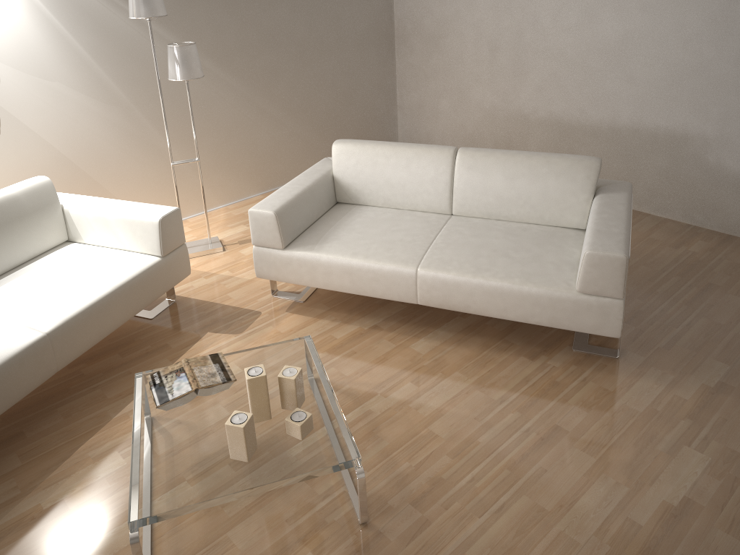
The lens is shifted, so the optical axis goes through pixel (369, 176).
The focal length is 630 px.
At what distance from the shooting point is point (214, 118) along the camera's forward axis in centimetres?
454

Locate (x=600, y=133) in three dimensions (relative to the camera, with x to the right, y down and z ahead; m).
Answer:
(1.59, -0.30, 4.38)

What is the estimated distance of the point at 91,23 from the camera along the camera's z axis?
383 cm

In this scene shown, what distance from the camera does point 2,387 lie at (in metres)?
2.35

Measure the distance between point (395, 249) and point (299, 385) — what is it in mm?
990

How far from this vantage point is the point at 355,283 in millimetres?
3036

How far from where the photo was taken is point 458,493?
2.16 m

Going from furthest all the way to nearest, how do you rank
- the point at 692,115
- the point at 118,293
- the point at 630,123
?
the point at 630,123, the point at 692,115, the point at 118,293

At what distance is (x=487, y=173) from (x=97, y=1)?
2.55m

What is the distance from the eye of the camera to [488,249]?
2.99 meters

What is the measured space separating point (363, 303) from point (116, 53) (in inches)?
87.0

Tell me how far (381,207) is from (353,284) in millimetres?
630

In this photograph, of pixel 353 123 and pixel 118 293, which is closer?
pixel 118 293

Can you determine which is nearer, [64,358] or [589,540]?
[589,540]

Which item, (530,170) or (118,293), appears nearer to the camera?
(118,293)

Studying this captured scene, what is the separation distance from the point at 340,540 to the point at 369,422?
54cm

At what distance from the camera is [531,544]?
77.1 inches

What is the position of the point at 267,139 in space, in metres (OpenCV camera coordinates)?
(-0.79, -0.29, 4.90)

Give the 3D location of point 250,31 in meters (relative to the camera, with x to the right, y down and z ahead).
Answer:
(-0.87, -1.05, 4.59)

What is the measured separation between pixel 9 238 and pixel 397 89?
352cm

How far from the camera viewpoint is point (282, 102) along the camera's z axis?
492 cm

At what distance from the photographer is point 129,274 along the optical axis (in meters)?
2.96

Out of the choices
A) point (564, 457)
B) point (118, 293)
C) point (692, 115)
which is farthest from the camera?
point (692, 115)
